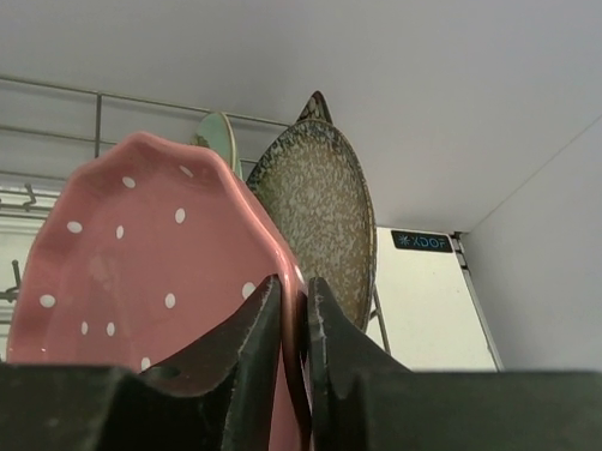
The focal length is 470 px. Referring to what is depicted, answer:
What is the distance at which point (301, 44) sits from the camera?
0.449m

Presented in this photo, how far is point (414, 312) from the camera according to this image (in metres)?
0.652

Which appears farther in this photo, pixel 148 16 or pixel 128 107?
pixel 128 107

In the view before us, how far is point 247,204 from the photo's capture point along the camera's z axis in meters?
0.169

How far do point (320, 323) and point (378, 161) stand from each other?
0.525 metres

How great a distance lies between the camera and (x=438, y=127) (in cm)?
56.9

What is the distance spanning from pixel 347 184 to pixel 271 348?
239 millimetres

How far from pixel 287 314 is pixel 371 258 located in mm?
168

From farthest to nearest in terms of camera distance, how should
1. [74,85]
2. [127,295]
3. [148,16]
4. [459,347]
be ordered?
[459,347], [74,85], [148,16], [127,295]

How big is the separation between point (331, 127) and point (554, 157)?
44.0 cm

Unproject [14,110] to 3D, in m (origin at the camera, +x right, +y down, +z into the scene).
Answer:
(-0.275, -0.110, 0.459)

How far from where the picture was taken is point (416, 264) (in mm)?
705

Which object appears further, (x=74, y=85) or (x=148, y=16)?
(x=74, y=85)

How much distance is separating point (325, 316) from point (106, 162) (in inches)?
6.43

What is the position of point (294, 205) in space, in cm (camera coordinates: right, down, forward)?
(-0.5, -1.7, 41.0)

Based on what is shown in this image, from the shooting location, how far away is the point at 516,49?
48.5cm

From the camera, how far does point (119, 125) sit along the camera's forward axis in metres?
0.493

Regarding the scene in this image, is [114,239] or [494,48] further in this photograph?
[494,48]

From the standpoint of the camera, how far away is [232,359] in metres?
0.082

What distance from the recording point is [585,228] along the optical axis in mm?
592

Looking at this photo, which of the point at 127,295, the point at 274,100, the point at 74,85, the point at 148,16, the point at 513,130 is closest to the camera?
the point at 127,295

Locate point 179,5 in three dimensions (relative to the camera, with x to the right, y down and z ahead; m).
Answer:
(-0.102, -0.185, 0.400)

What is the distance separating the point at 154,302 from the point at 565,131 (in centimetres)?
58.9
